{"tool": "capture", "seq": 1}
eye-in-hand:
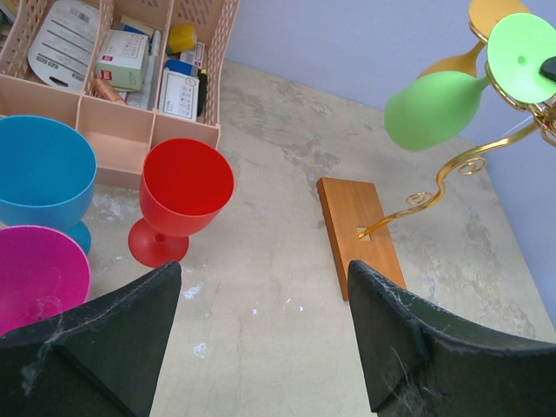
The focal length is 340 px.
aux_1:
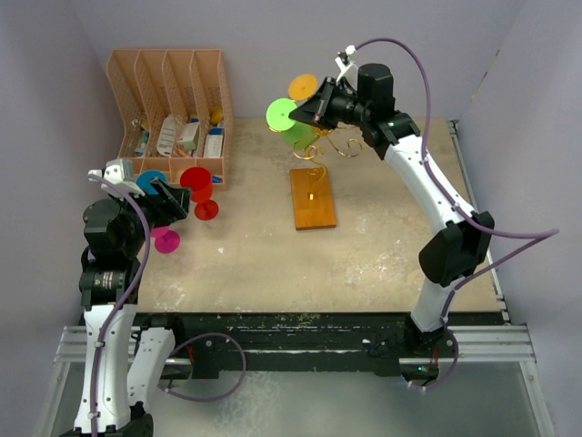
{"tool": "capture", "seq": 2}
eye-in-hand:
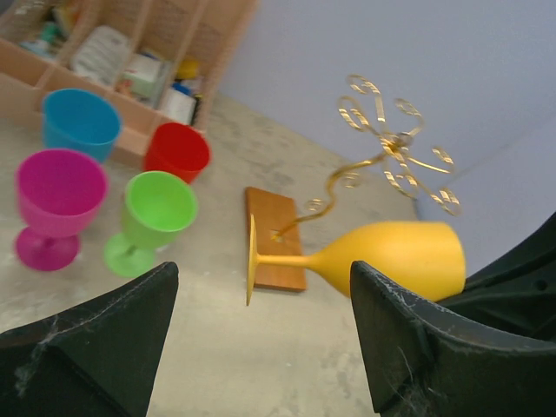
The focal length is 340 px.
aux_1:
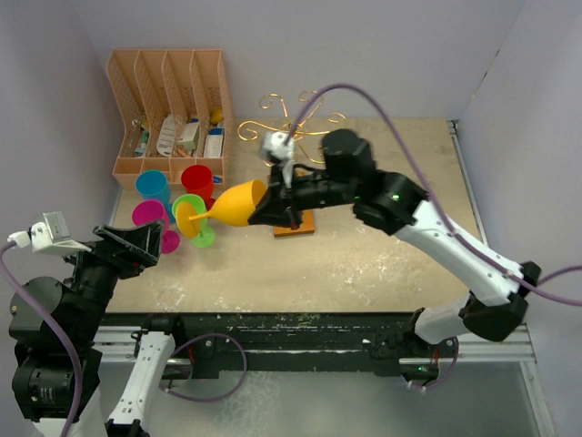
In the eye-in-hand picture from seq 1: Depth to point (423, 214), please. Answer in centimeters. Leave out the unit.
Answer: 70
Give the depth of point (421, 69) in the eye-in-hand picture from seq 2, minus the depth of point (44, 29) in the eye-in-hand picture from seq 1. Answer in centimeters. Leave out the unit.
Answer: 33
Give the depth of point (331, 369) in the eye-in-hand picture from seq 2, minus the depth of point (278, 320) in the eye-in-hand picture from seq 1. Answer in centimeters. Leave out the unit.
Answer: 17
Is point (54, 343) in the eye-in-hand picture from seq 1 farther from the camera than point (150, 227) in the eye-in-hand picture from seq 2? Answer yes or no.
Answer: no
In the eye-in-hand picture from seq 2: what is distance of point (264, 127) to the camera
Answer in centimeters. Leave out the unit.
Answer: 87
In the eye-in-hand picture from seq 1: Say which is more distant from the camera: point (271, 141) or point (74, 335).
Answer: point (271, 141)
